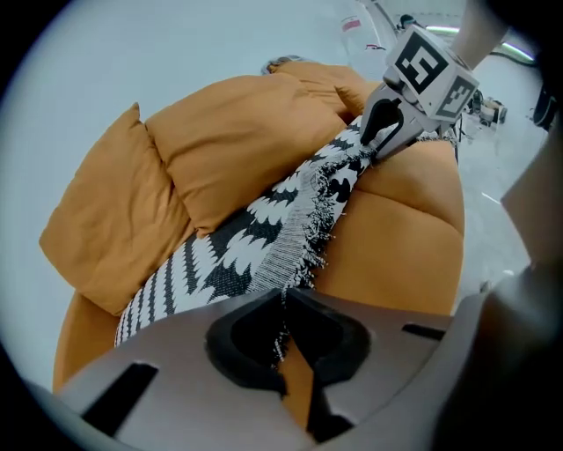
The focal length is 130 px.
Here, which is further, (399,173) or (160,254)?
(160,254)

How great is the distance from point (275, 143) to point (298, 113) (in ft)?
0.364

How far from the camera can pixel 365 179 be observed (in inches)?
7.59

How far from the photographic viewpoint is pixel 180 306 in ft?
0.486

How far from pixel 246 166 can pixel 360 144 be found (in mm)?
213

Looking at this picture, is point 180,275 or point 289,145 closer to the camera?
point 180,275

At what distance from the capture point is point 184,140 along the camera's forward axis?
202mm

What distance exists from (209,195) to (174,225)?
0.425ft

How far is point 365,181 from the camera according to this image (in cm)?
19.2

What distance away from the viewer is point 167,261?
259 millimetres

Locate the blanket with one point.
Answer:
[256, 239]

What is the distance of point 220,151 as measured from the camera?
215 millimetres

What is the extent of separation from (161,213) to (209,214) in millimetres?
128

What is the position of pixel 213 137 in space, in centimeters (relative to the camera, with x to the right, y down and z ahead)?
(-12.9, -16.4, 21.0)

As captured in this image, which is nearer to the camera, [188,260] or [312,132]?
[188,260]

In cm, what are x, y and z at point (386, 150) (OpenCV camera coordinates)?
(16.7, -11.8, 16.2)

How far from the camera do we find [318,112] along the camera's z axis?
27.5cm

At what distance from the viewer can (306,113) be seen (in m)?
0.260
